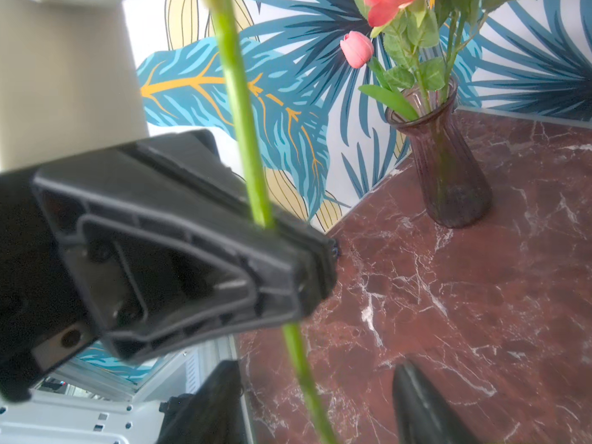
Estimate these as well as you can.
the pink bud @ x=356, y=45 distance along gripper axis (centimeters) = 37
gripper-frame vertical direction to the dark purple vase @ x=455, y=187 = down
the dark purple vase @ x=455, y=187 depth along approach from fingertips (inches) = 14
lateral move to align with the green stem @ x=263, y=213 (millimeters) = left 13
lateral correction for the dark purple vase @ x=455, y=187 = right
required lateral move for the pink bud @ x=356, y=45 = right
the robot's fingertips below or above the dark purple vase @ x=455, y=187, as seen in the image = below
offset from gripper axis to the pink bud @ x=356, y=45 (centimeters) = right 5 / up 10
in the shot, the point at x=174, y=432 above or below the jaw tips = below
